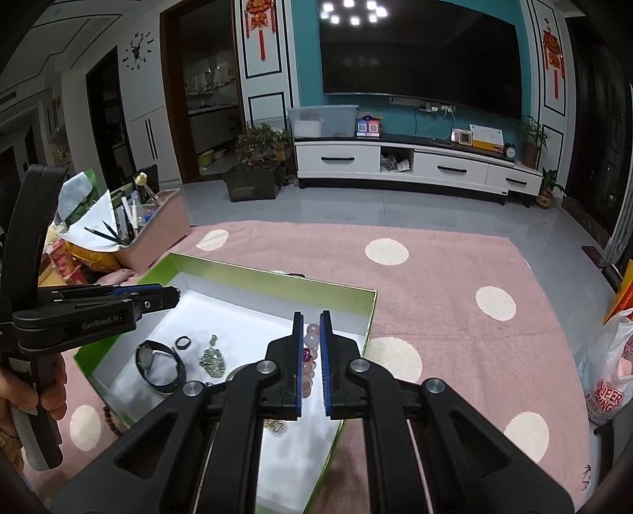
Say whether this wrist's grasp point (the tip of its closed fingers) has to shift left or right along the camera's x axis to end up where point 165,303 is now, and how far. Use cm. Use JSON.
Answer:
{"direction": "left", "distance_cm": 12.2}

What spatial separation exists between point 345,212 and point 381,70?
114.5 centimetres

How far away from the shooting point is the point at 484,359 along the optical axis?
20.7 cm

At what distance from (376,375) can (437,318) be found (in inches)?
9.56

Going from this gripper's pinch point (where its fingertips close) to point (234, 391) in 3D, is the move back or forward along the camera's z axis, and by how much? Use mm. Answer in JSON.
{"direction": "back", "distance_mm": 69}

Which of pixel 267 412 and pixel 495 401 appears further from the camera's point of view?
pixel 495 401

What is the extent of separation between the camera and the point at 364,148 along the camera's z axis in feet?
4.990

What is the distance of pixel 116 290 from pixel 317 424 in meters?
0.211

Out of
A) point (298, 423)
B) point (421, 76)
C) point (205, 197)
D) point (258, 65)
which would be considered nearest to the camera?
point (298, 423)

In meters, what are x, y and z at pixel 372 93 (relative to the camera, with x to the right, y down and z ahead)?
(0.440, -1.224, 1.485)

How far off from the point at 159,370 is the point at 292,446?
0.178 meters

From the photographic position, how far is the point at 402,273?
0.340 meters

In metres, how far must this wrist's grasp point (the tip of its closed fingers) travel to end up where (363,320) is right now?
0.124

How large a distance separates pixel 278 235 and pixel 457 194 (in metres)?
1.693

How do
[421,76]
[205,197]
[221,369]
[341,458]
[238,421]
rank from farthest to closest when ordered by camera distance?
[205,197]
[421,76]
[221,369]
[341,458]
[238,421]

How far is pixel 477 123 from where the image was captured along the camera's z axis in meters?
1.405

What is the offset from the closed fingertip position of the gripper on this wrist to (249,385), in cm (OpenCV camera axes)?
(-2.1, 0.2, -6.4)

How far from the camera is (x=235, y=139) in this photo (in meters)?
3.392

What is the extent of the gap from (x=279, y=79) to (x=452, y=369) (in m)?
2.093

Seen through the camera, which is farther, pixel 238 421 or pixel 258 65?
pixel 258 65

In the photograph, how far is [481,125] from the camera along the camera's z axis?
4.613ft

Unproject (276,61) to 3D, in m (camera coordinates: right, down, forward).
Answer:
(-0.291, -1.554, 1.465)

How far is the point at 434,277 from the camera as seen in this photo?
0.326 metres

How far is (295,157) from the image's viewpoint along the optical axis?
1.680 metres

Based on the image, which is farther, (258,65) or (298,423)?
(258,65)

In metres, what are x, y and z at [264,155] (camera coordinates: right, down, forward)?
(-0.390, -0.806, 1.790)

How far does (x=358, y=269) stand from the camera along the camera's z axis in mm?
357
